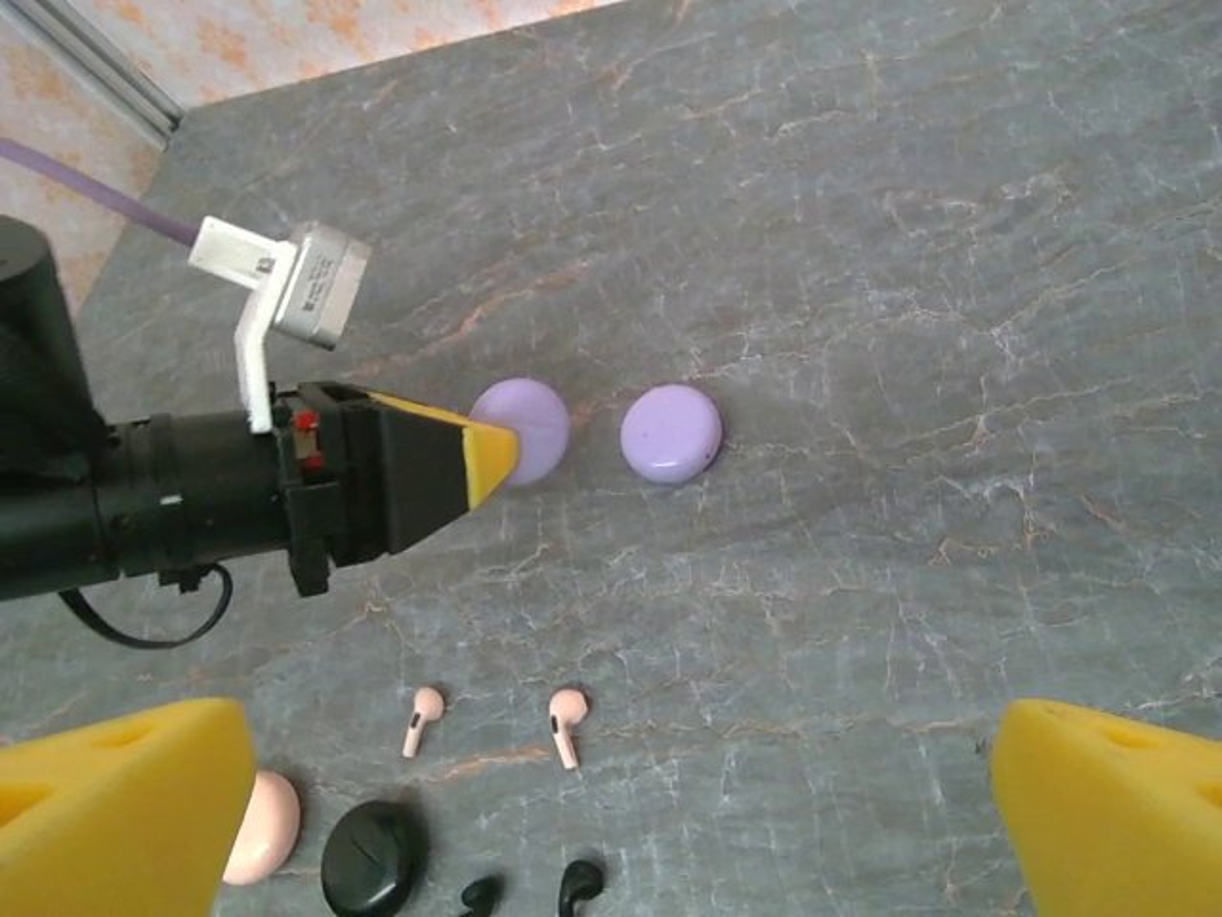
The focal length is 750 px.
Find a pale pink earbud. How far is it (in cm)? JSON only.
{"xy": [566, 707], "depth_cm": 32.7}
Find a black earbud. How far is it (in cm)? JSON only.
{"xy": [583, 879], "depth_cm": 29.4}
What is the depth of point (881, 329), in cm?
35.4
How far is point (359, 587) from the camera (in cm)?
41.1
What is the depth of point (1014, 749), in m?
0.089
